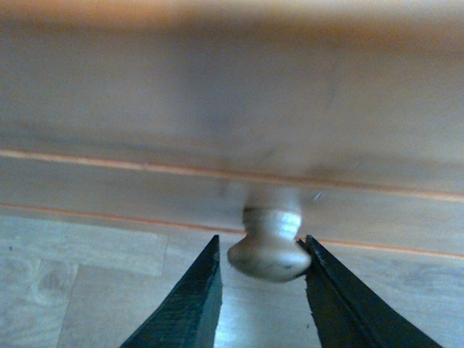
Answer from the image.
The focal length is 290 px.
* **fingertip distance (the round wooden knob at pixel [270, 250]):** 0.024m
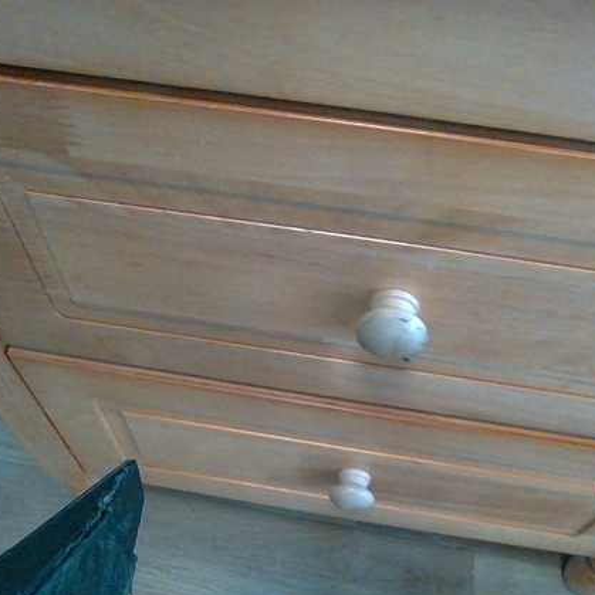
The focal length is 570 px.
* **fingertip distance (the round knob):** 0.101m
